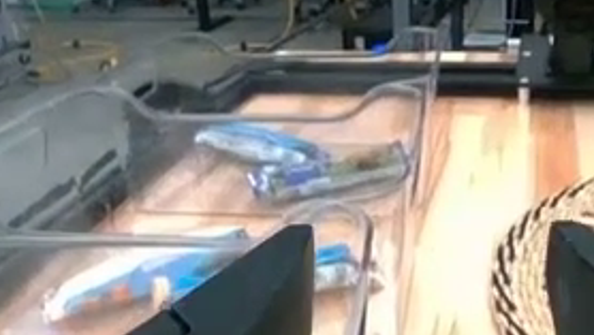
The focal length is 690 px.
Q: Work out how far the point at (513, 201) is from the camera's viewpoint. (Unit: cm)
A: ~51.2 cm
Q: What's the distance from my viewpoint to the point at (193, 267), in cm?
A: ~39.4 cm
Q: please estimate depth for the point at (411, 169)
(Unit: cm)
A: ~56.0 cm
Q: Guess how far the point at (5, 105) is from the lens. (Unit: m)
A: ~3.840 m
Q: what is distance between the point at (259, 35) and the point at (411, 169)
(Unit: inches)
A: ~165.2 in
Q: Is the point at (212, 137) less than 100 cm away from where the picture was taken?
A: Yes
